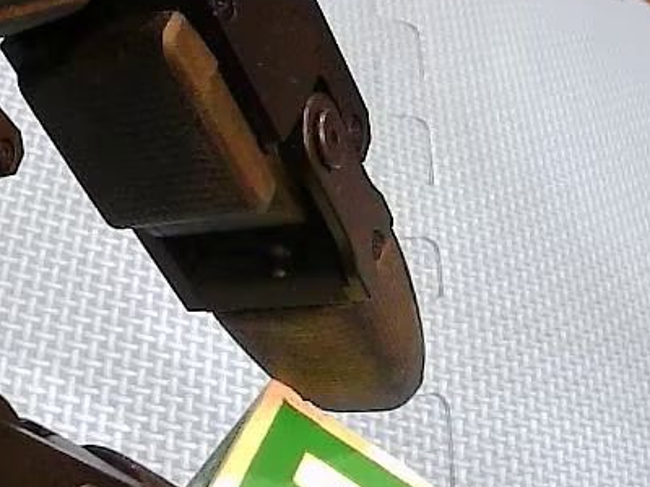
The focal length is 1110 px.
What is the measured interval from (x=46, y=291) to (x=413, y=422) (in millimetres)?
97

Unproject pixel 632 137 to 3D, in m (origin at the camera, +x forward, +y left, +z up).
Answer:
(0.433, -0.126, 0.045)

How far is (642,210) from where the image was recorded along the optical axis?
0.400 m

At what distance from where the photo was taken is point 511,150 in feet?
1.250

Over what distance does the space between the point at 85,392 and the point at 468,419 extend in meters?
0.104

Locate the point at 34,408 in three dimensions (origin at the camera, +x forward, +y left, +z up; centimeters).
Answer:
(22.9, 6.2, -3.5)

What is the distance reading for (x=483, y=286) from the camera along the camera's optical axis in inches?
12.80

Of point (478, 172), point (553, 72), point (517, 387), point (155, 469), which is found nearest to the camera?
point (155, 469)

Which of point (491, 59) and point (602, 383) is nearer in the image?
point (602, 383)

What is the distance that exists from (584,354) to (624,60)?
0.655 feet

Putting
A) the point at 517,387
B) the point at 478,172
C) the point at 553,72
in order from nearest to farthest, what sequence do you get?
the point at 517,387
the point at 478,172
the point at 553,72

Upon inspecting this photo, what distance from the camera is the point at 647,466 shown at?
310 millimetres

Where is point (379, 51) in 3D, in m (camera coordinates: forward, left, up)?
(0.382, -0.019, 0.067)

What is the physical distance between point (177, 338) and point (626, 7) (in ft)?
1.163

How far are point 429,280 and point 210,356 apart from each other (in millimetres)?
81

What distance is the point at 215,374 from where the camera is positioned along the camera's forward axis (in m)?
0.258

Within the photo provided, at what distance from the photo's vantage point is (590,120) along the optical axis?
0.423 metres

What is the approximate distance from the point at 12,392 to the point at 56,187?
63 millimetres

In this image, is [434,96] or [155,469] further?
[434,96]

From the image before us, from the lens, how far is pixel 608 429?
311mm

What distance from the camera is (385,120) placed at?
0.356 meters

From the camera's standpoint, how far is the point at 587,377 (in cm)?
32.2
